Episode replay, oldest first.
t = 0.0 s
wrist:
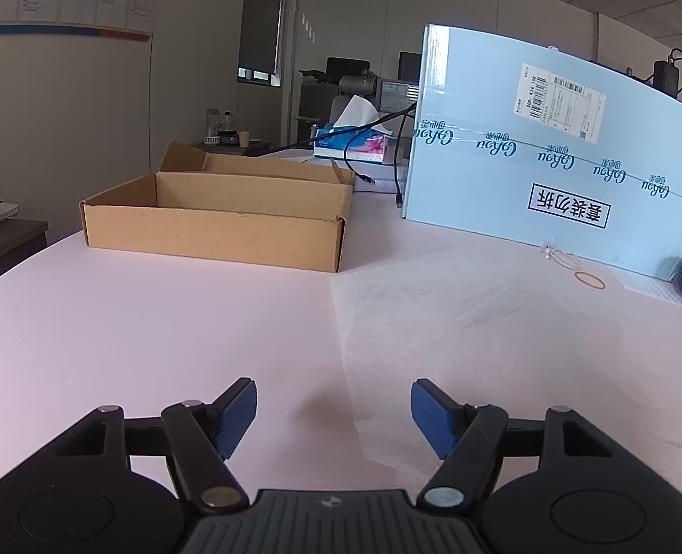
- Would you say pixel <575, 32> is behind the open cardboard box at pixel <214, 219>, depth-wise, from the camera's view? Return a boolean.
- true
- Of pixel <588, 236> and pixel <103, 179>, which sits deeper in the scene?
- pixel <103, 179>
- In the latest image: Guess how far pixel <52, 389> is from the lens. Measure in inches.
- about 6.6in
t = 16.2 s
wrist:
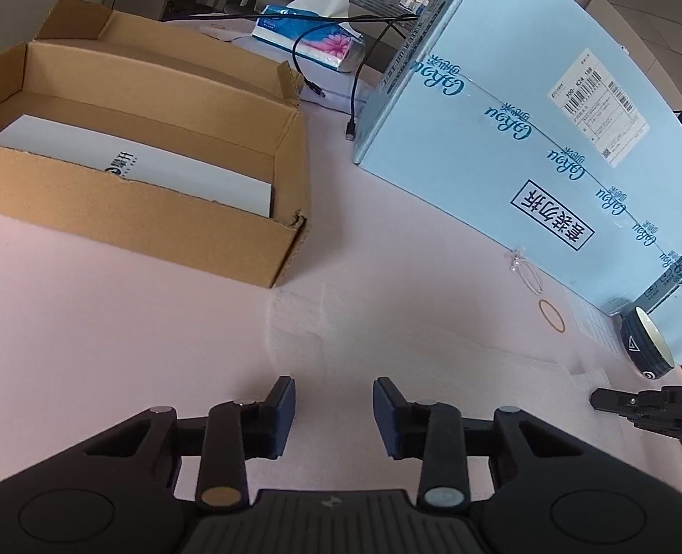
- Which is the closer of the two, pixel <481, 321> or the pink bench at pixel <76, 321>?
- the pink bench at pixel <76, 321>
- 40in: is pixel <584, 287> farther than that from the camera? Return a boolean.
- false
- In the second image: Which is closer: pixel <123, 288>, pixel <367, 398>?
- pixel <123, 288>
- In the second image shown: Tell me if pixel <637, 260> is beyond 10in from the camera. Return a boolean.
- true
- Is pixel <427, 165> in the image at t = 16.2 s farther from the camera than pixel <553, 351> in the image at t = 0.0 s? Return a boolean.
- true
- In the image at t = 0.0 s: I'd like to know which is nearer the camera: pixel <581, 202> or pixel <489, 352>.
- pixel <489, 352>
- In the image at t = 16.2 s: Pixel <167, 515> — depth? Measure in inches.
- about 1.9in
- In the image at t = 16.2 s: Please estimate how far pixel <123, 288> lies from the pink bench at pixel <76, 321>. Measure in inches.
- about 1.2in
